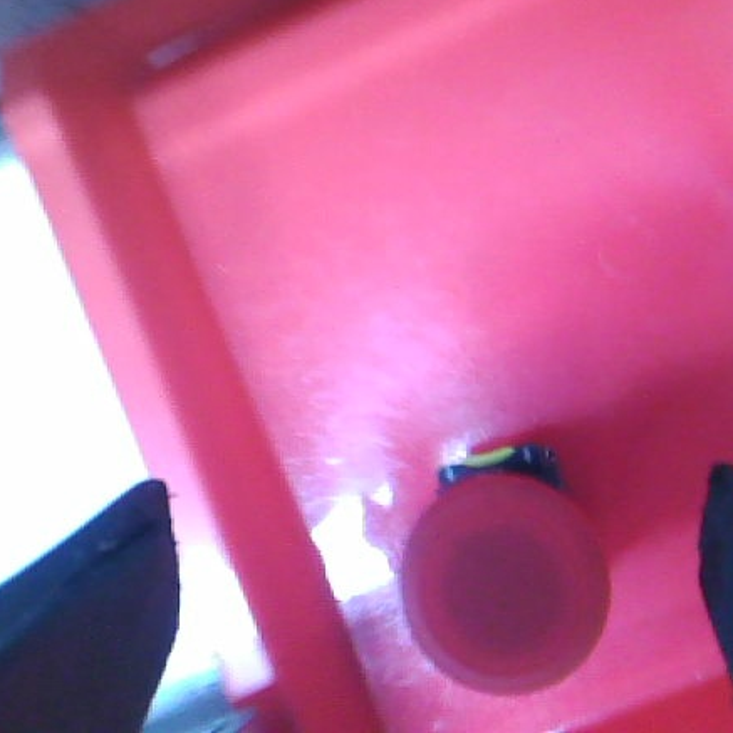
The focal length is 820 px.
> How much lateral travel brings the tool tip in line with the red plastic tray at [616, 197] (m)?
right 0.046m
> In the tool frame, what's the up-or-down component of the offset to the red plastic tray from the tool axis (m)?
up 0.021m
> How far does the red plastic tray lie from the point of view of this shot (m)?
0.226m
